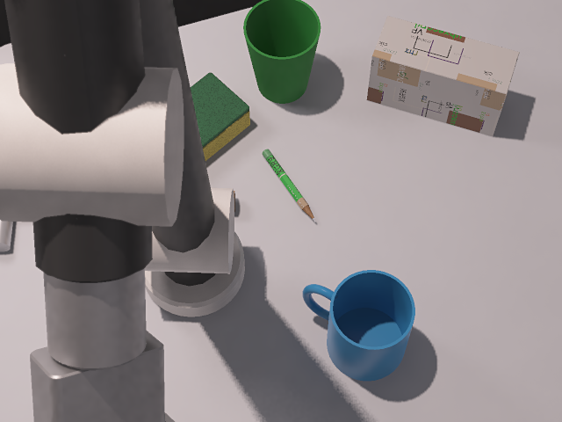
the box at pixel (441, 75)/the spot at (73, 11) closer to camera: the spot at (73, 11)
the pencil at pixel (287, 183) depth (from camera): 4 ft
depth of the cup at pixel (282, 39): 4 ft
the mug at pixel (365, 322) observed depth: 4 ft
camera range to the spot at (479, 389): 4 ft
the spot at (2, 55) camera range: 4 ft
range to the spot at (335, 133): 4 ft
